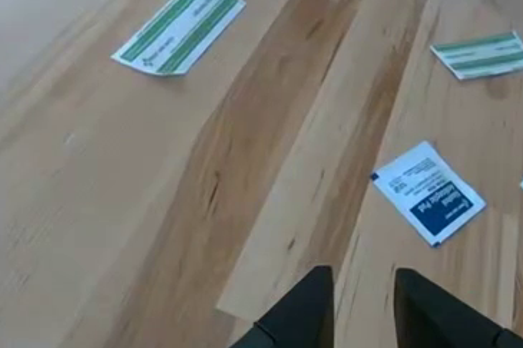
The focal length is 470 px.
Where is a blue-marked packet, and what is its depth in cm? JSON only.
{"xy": [436, 201], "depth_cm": 25.0}
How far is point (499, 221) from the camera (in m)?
0.26
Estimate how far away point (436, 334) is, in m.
0.08
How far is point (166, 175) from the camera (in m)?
0.21
